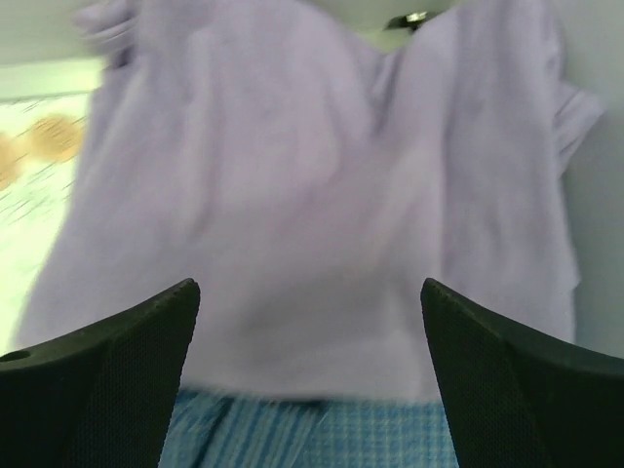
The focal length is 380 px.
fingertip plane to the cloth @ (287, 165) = 111 millimeters.
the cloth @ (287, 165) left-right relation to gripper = Left.
